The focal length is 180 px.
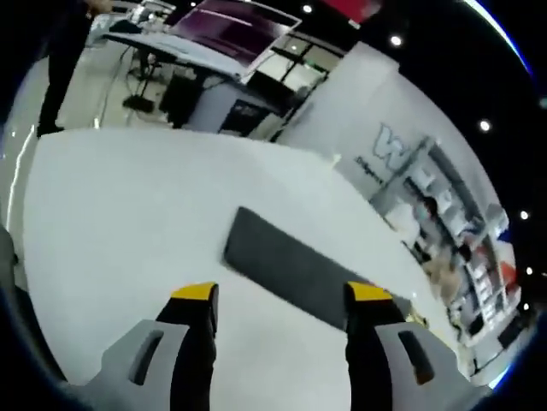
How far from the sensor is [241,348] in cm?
11.6

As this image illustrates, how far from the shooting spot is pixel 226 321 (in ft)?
0.448

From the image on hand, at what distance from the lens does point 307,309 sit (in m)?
0.161

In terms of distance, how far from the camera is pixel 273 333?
13.4cm

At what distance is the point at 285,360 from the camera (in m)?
0.111

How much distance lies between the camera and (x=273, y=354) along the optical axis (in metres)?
0.115

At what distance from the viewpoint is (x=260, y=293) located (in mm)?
172

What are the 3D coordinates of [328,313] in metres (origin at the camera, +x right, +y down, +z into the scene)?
(0.052, 0.108, 0.157)

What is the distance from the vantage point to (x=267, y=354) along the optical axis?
0.377ft

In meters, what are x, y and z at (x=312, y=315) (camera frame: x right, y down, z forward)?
(0.034, 0.107, 0.155)

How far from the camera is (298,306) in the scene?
163 mm
